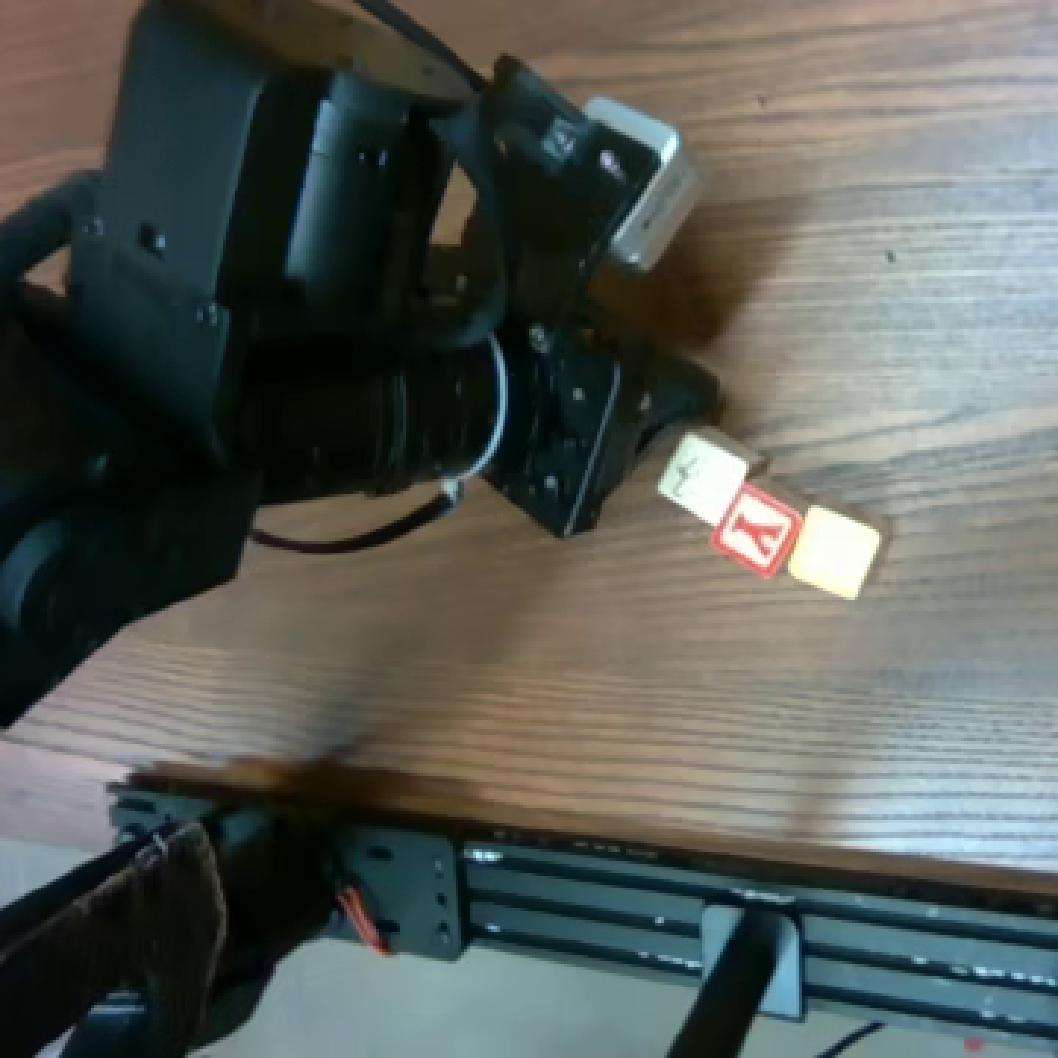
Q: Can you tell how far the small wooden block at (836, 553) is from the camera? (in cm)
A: Depth: 37.9 cm.
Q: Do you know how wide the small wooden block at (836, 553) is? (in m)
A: Maybe 0.030 m.
